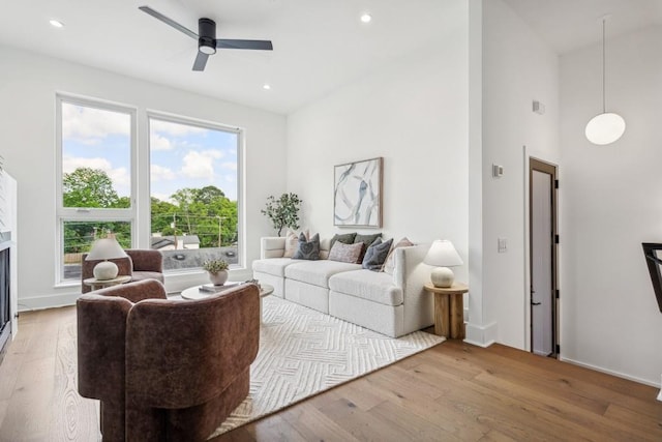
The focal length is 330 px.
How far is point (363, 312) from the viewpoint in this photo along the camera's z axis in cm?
337

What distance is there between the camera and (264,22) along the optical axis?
3.40 m

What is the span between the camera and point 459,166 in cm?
363

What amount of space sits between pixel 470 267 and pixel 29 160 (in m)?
5.25

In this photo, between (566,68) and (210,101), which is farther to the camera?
(210,101)

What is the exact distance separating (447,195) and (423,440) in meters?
2.65

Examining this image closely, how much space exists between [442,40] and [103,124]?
4.65 metres

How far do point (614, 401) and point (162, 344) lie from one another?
266 centimetres

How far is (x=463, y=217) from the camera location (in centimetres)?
358

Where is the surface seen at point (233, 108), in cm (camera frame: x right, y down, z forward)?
(-172, -198, 575)

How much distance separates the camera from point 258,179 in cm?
603

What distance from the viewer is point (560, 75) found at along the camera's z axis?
406 centimetres

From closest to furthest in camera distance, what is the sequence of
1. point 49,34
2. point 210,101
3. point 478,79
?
1. point 478,79
2. point 49,34
3. point 210,101

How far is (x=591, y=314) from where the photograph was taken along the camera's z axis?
3.84 metres

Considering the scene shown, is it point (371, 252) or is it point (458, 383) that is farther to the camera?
point (371, 252)

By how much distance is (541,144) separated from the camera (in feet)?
12.3

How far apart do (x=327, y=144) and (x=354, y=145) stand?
0.66 metres

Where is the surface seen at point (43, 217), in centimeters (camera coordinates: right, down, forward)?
(-364, -4, 414)

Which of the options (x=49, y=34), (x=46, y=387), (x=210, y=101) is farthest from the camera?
(x=210, y=101)

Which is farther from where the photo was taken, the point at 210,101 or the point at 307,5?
the point at 210,101

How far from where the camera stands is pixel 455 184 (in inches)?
144

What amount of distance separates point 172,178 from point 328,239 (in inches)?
106

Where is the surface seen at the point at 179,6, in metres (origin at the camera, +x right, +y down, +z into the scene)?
(-1.45, -2.05, 3.12)
